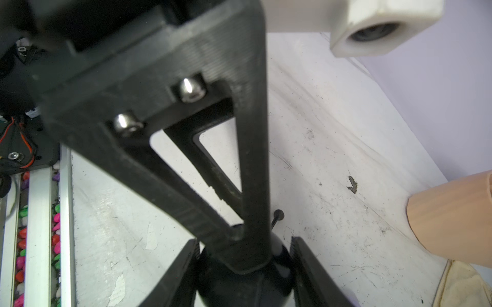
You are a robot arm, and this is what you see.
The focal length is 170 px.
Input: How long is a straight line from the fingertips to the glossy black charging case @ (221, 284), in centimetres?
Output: 2.0 cm
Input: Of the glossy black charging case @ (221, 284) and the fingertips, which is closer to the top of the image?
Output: the fingertips
